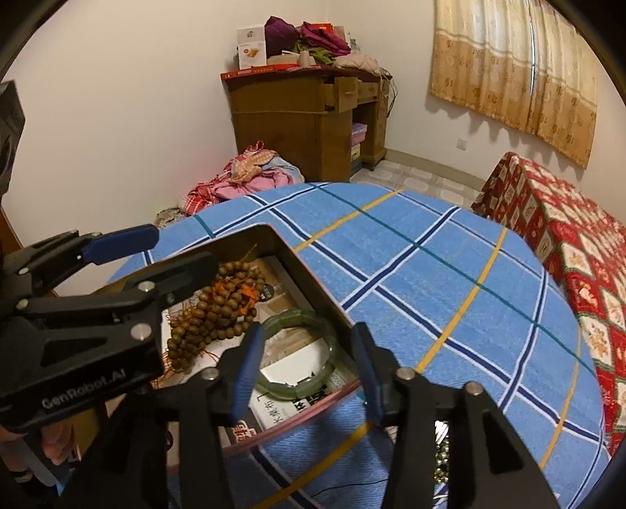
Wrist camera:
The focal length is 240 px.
Out of the surface at <179, 230> and the surface at <389, 130>, the one further from the camera is the surface at <389, 130>.
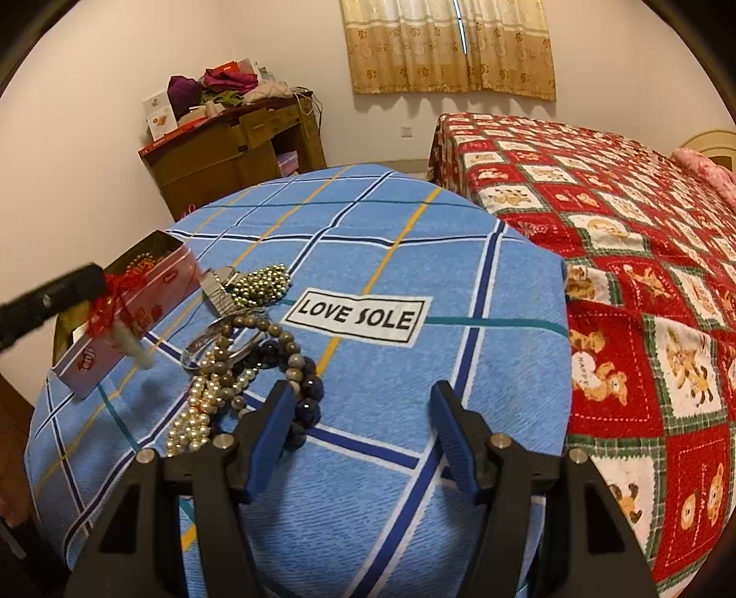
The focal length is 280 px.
Out of the surface at <425, 166> and the surface at <333, 370>, the one further from the camera is the surface at <425, 166>.
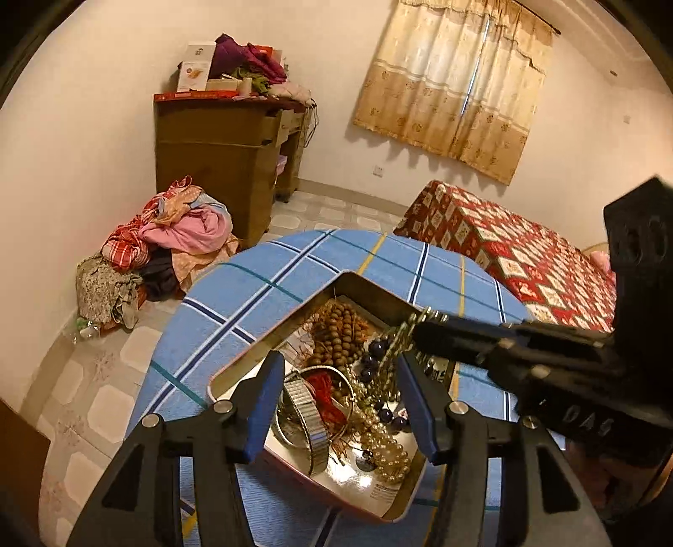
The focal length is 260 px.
Out of the surface at <135, 238> and the surface at <330, 153>, the one further from the camera is the surface at <330, 153>.
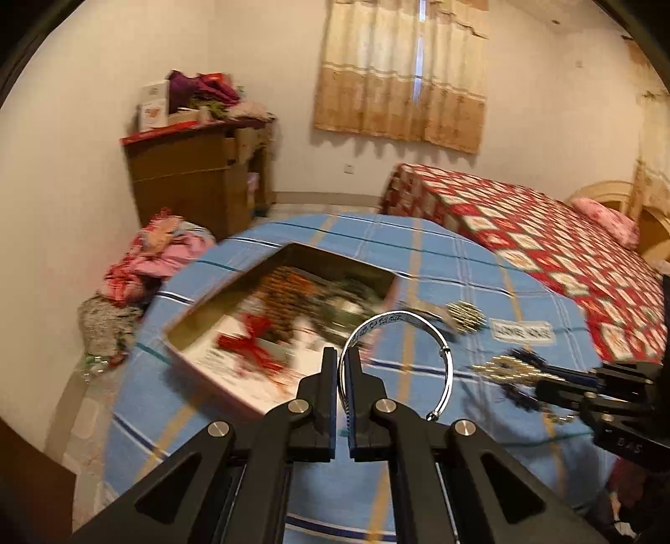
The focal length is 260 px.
Out of the surface at <273, 328> and the surface at <191, 372>, the one further from the camera is the surface at <273, 328>.
